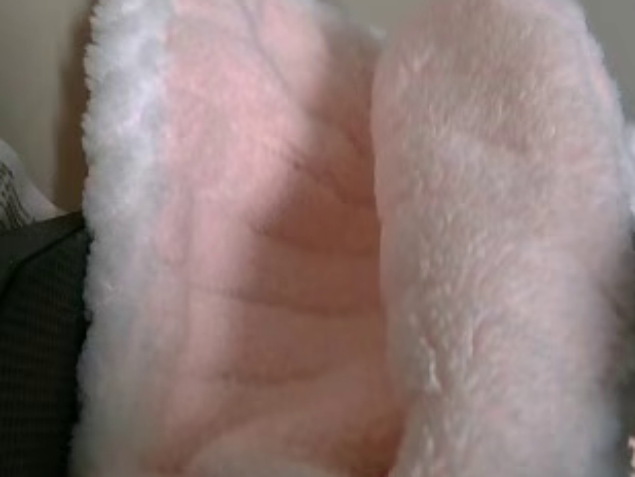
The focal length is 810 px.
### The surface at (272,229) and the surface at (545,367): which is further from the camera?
The surface at (272,229)

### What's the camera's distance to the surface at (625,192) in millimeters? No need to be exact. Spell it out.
One hundred millimetres

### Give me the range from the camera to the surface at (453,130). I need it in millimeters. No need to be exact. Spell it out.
Ninety-eight millimetres

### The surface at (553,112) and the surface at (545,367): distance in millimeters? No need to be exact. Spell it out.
Thirty-two millimetres

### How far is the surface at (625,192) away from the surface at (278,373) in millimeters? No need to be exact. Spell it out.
Forty-seven millimetres

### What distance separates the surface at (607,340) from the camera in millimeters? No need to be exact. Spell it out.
Eighty-nine millimetres

